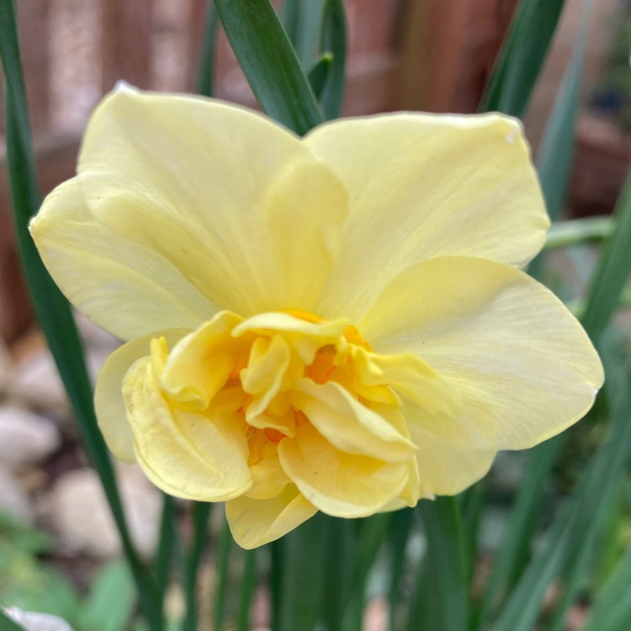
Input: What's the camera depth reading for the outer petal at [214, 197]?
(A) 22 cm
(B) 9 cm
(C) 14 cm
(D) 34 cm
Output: C
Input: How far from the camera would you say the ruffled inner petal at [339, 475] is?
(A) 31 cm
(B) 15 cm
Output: B
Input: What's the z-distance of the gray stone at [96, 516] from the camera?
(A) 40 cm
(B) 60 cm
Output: B
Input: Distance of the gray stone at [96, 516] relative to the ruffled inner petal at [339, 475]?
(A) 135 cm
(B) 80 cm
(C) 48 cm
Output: C
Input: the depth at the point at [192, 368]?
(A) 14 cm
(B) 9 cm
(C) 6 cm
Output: A
